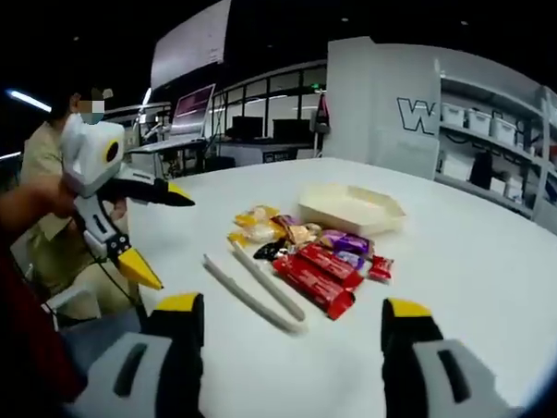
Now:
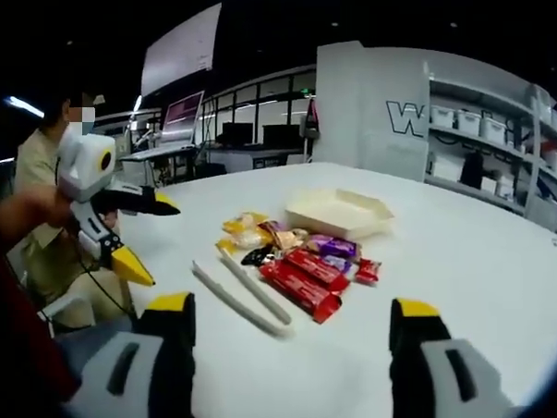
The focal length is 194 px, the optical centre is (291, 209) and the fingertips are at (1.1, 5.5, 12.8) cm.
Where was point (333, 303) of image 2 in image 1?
[347, 300]
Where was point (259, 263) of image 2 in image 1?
[272, 257]
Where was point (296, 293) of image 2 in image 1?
[310, 289]
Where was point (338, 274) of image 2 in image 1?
[352, 270]
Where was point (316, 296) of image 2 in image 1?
[330, 292]
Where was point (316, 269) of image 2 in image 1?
[330, 264]
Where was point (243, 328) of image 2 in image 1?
[256, 324]
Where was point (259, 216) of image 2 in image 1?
[271, 210]
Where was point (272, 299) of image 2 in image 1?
[285, 294]
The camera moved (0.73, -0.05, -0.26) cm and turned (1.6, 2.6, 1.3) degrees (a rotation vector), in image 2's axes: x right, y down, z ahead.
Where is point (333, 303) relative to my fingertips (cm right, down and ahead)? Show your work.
In image 1: (347, 300)
Lens distortion: too large to triangulate
Depth ≈ 17.0 cm
Right of the camera ≈ 4.2 cm
Down from the camera ≈ 9.1 cm
Offset = (right, down, depth) - fingertips = (4.2, 9.1, 17.0) - (1.1, 5.5, 12.8) = (3.1, 3.6, 4.2) cm
Between the fingers? no
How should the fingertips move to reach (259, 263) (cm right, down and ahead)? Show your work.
In image 1: (272, 257)
Lens distortion: small
Corrected for the turn = (272, 257) rotated by (-1.6, -2.6, -1.3) degrees = (264, 264)
Parallax in x = 264 - 259 = 5 px, too small to triangulate
Depth ≈ 22.8 cm
Right of the camera ≈ -3.9 cm
Down from the camera ≈ 6.5 cm
Offset = (right, down, depth) - fingertips = (-3.9, 6.5, 22.8) - (1.1, 5.5, 12.8) = (-5.0, 1.0, 10.0) cm
Between the fingers? no
